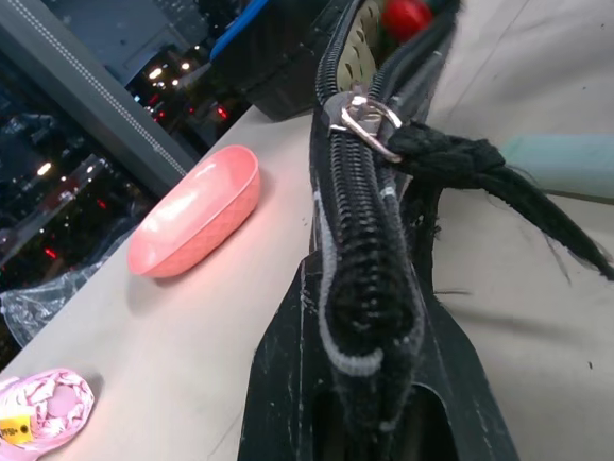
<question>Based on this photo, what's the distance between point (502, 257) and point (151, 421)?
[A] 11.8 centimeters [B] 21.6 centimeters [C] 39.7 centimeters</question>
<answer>B</answer>
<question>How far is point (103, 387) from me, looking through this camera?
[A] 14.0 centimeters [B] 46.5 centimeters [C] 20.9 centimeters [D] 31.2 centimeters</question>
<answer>D</answer>
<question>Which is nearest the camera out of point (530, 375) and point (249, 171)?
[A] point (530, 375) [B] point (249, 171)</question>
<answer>A</answer>
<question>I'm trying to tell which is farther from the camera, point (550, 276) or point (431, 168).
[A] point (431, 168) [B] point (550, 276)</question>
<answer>B</answer>
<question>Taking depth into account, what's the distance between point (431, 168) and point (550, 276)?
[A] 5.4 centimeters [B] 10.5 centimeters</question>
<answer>B</answer>
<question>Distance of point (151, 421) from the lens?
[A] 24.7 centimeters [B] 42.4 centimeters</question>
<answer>A</answer>
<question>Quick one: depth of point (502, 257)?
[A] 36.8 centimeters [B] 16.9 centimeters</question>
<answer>B</answer>
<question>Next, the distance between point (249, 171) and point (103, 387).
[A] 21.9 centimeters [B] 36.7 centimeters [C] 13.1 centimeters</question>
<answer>A</answer>
